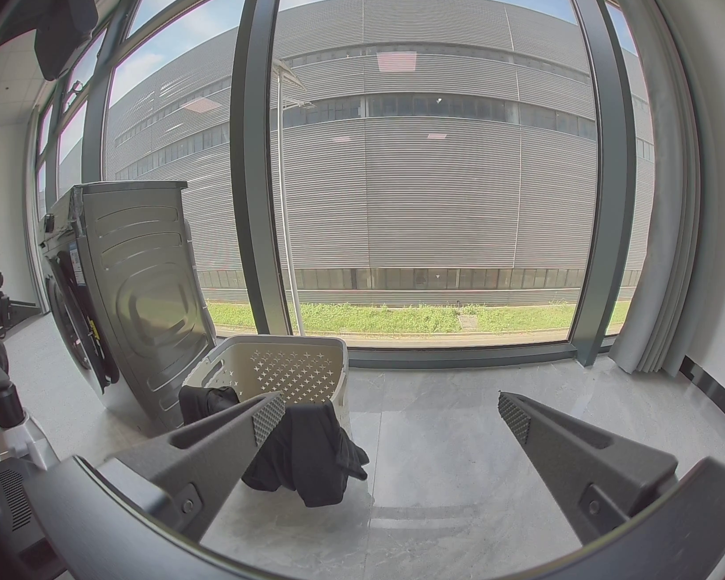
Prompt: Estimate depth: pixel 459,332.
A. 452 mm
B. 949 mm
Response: B

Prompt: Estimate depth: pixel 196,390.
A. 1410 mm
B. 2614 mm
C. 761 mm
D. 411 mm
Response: D

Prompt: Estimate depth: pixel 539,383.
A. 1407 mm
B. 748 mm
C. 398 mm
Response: B

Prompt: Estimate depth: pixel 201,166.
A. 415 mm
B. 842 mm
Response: B

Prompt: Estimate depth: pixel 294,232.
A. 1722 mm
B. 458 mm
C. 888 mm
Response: C

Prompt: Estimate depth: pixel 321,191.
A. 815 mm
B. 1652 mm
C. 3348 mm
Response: A

